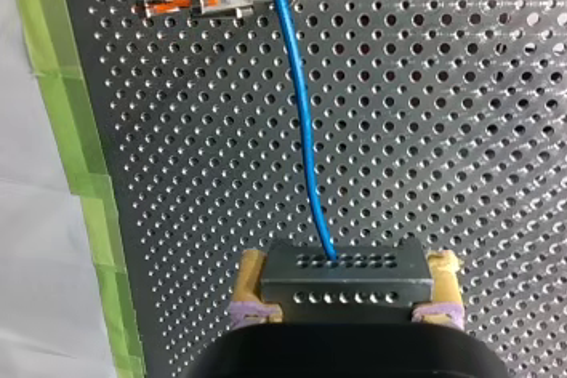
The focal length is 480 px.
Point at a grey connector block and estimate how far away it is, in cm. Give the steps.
Location: (364, 287)
Endpoints: (261, 282), (431, 280)
Apparent span = √((431 − 261)² + (282 − 280)²) = 170 px
Physical span ≈ 4.0 cm
Distance = focal length × physical span / apparent span = 480 × 4.0 / 170 = 11.3 cm
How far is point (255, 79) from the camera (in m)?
0.398
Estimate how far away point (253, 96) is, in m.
0.405
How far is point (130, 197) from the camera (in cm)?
47.7
